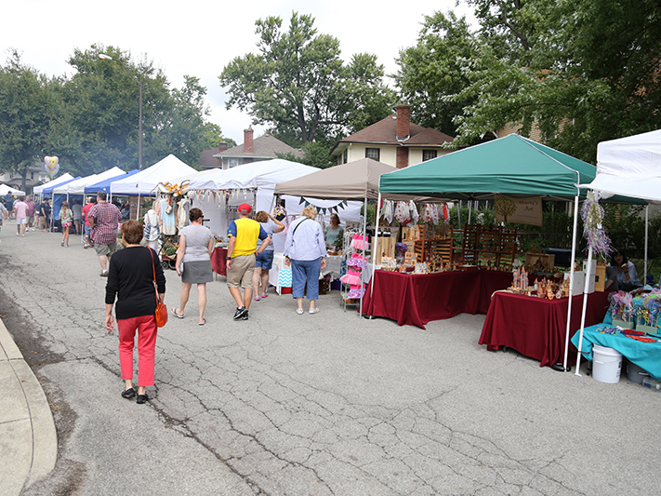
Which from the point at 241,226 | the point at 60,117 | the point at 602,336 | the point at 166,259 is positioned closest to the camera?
the point at 602,336

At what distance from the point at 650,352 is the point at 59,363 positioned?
6515 mm

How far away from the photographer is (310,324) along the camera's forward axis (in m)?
7.43

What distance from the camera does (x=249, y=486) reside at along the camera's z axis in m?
3.11

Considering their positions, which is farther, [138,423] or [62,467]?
[138,423]

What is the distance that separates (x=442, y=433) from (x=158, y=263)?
297 cm

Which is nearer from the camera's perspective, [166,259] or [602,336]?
[602,336]

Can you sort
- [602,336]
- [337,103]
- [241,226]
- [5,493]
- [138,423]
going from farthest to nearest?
[337,103] > [241,226] > [602,336] > [138,423] > [5,493]

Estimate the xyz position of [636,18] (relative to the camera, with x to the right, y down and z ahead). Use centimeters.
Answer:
(635, -477, 963)

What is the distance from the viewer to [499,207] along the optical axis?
9.11m

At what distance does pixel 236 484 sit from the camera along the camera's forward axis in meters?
3.13

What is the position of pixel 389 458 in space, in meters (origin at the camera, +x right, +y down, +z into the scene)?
(0.44, 1.56, 3.48)

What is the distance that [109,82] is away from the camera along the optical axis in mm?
37129

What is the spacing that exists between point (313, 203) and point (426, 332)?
23.9 ft

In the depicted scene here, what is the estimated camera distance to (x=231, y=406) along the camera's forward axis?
4360 mm

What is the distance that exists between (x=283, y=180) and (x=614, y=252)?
7.47m

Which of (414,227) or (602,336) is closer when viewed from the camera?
(602,336)

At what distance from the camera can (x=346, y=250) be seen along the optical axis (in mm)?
9308

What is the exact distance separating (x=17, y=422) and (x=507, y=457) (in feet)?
12.9

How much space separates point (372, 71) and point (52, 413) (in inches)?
2007

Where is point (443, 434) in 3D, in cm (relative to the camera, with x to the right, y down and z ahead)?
(94, 154, 389)

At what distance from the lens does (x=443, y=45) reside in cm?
2427

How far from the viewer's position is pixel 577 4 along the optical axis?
11.2 m
